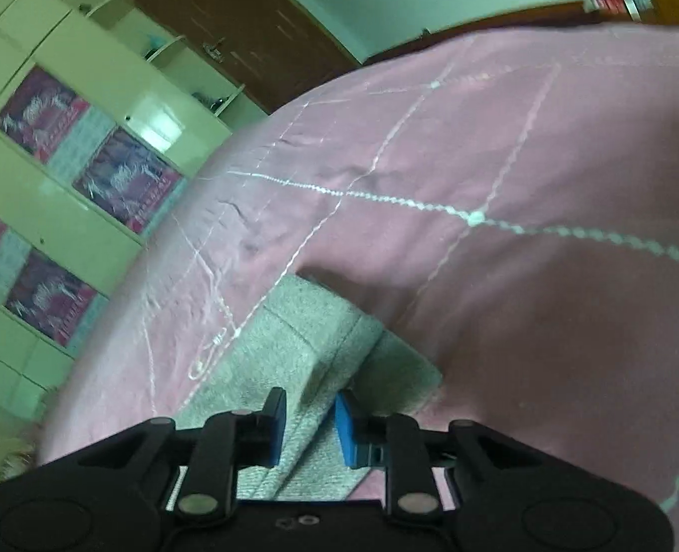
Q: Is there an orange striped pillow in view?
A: no
Q: Give a pixel on the brown door, and its distance along the optical axis in cm.
A: (229,23), 210 centimeters
